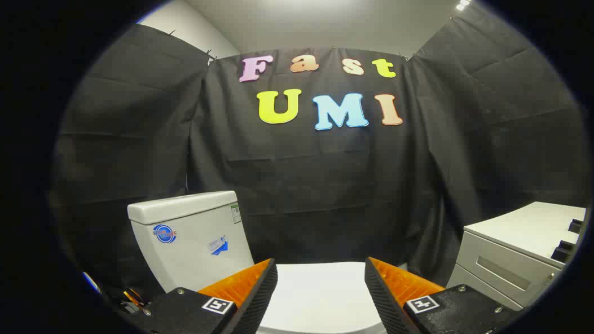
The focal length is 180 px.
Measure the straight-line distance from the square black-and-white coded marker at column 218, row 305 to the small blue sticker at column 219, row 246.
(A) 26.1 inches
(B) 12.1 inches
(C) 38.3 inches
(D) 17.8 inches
D
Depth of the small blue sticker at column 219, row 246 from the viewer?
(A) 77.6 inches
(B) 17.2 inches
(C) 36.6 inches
B
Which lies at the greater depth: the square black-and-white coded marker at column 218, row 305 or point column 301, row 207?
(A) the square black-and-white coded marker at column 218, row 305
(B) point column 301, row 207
B
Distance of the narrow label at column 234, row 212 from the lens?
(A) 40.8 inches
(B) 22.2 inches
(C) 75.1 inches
B
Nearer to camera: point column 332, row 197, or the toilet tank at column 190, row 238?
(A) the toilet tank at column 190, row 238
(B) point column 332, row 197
A
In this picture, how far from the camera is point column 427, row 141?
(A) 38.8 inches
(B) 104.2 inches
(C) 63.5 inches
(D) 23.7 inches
A
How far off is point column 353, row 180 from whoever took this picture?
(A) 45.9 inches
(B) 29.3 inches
A
